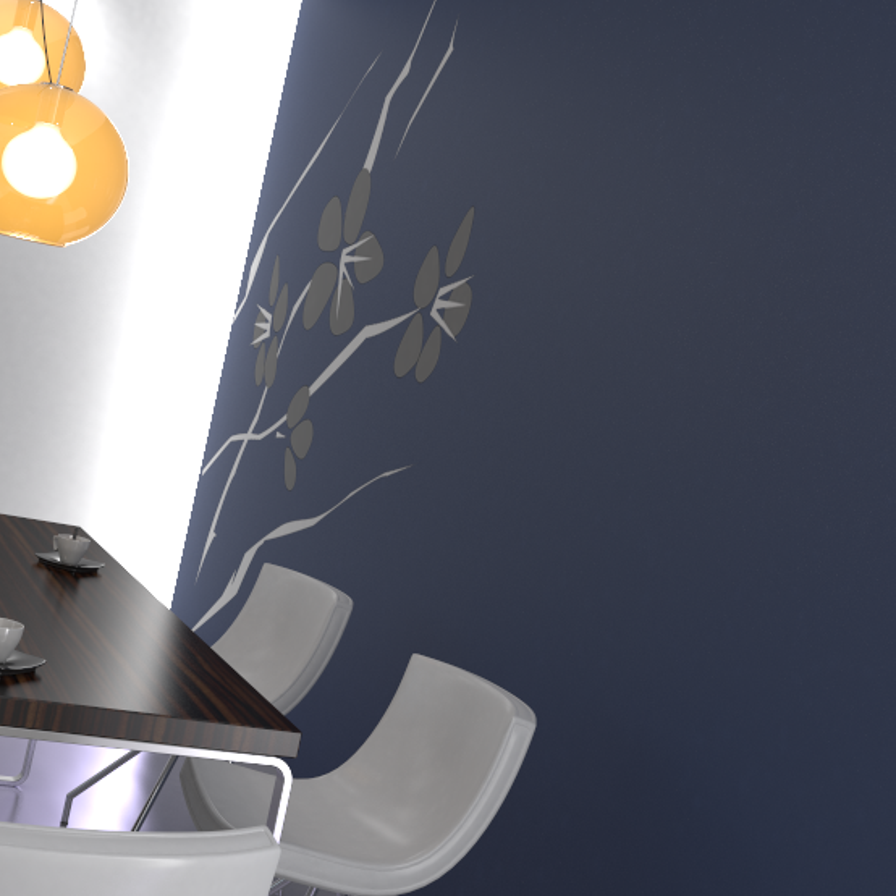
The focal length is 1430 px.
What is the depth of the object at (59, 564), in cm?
360.6
